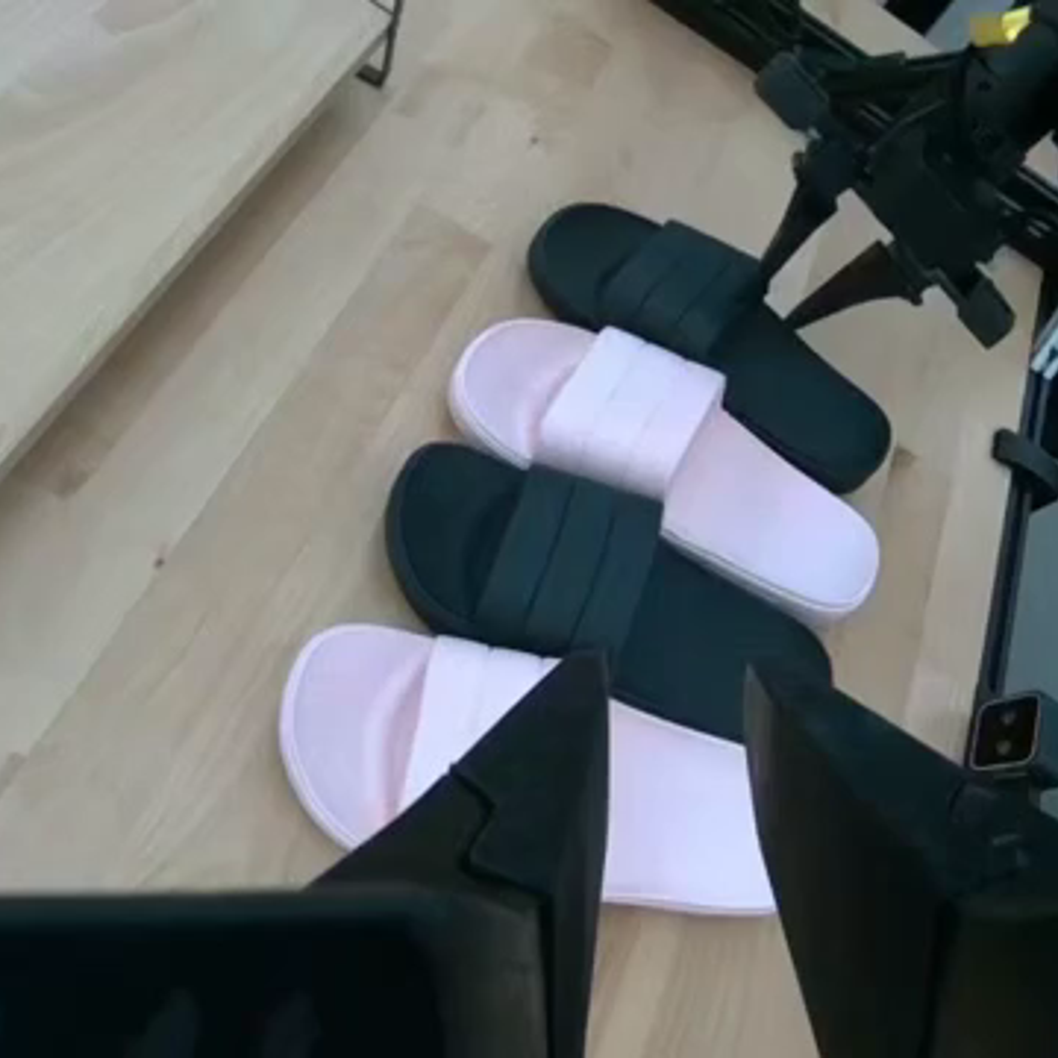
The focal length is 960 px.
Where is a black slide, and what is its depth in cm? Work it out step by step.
Pixel: (630, 274)
Endpoints: (548, 220), (889, 435)
Span in the image = sqrt((889 - 548)^2 + (435 - 220)^2) = 403 px
Real span ≈ 23.9 cm
Distance = focal length * real span / span in the image = 960 * 23.9 / 403 = 56.9 cm
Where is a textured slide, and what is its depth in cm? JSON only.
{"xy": [577, 401], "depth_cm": 47.4}
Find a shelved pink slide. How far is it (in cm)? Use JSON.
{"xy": [395, 700], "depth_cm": 40.5}
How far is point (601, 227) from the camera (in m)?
0.558
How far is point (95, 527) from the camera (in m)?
0.407
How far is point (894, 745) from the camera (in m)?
0.081
